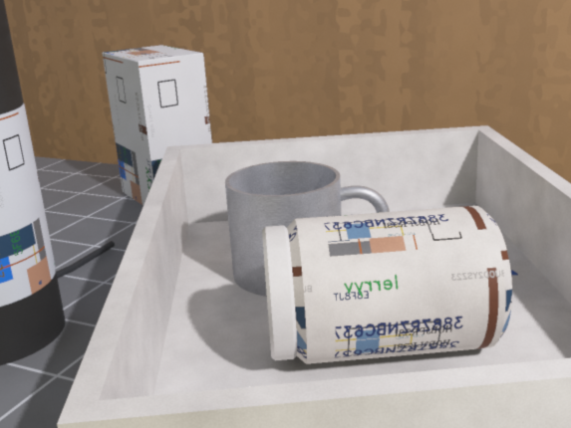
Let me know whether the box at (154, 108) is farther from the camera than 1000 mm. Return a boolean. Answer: false
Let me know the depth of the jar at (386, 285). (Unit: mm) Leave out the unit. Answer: 373
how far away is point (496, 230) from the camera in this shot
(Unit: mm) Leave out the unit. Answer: 388
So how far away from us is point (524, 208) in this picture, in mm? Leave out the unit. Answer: 535
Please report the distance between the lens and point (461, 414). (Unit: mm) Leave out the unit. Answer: 271
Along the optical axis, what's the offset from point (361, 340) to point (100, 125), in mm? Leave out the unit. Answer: 766
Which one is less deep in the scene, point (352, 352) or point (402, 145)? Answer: point (352, 352)
